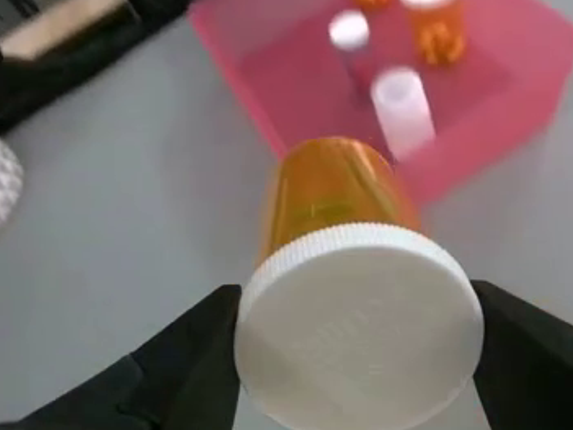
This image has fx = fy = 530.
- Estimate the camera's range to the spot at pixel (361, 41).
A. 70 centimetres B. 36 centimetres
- B. 36 centimetres
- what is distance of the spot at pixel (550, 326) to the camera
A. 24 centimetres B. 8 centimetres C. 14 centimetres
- B. 8 centimetres
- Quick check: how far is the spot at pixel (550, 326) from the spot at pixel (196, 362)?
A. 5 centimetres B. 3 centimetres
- A. 5 centimetres
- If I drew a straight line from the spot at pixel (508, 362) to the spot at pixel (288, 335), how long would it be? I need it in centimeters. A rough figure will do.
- 4 centimetres.
